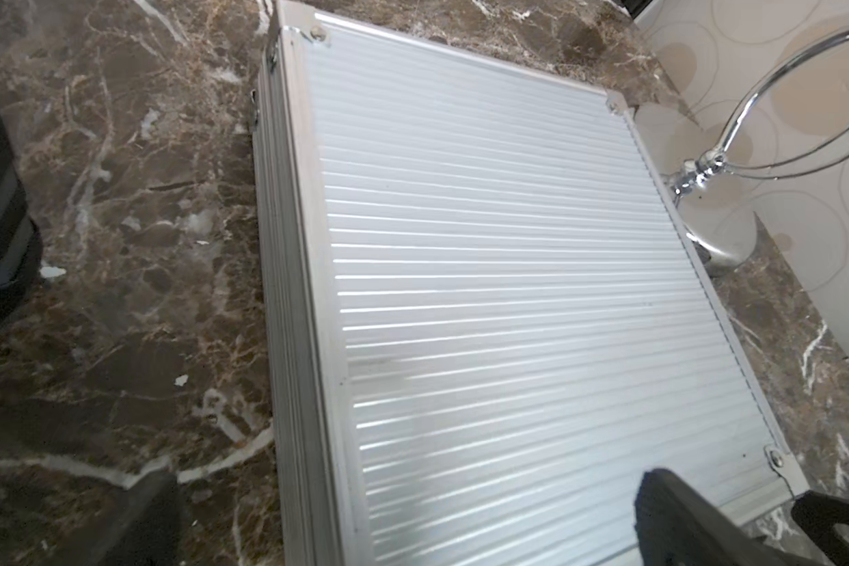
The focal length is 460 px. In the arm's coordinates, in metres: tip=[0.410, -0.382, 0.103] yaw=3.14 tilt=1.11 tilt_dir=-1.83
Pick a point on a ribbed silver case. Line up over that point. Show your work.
Ribbed silver case: at (505, 348)
Going straight down, the gripper lands at: (364, 508)
Gap right in the image: about 0.048 m
Gap up in the image: about 0.045 m
Image right, in the arm's axes = (cos(yaw), sin(yaw)) = (cos(3.14), sin(3.14)) = (-1.000, 0.002)
Image up, in the arm's axes = (-sin(yaw), cos(yaw)) = (-0.002, -1.000)
Move = gap right * image right + gap up * image up = 0.048 * (-1.000, 0.002) + 0.045 * (-0.002, -1.000) = (-0.048, -0.045) m
Goal = tip + move = (0.410, -0.382) + (-0.048, -0.045) = (0.362, -0.427) m
Distance to move = sqrt((-0.048)^2 + (-0.045)^2) = 0.066 m
Already lined up (within 0.02 m)? 0.066 >= 0.02, so no
